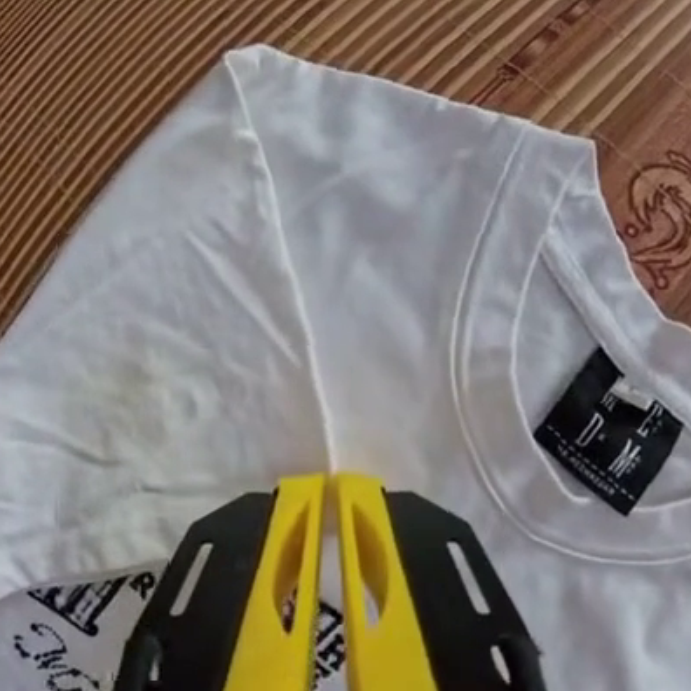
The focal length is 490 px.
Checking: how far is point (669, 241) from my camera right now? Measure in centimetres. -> The depth of point (669, 241) is 22.9 centimetres.
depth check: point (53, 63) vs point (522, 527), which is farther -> As for point (53, 63) and point (522, 527), the farther away is point (53, 63).
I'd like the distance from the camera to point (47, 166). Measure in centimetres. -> The camera sees point (47, 166) at a depth of 29.2 centimetres.
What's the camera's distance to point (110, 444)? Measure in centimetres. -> In camera coordinates, point (110, 444) has a depth of 25.2 centimetres.
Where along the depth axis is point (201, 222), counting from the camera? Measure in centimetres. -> Point (201, 222) appears at a camera distance of 26.0 centimetres.
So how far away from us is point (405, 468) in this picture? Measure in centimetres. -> Seen from the camera, point (405, 468) lies at a depth of 23.1 centimetres.
